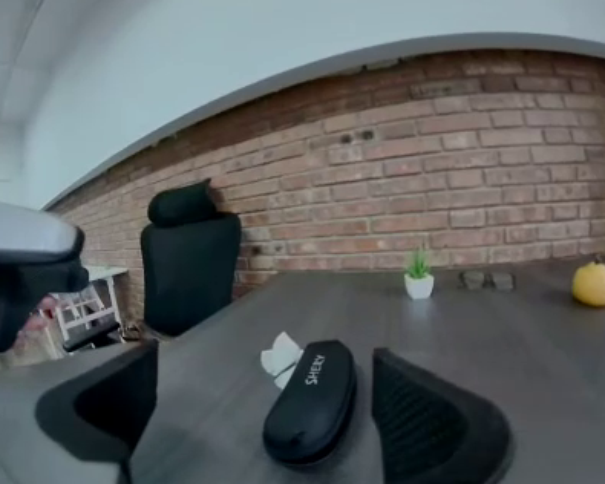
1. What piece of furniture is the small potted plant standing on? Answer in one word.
Table
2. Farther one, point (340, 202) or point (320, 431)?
Point (340, 202).
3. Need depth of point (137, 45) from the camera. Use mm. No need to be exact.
795 millimeters.
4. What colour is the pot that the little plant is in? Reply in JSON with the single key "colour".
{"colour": "white"}
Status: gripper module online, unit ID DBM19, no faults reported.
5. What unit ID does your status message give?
Unit ID DBM19
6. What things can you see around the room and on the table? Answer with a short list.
Black case, white tissue, potted plant, glasses, yellow fruit, office chair
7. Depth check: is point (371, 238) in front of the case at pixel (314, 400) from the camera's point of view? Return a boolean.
False
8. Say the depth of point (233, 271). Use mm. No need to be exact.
795 millimeters.
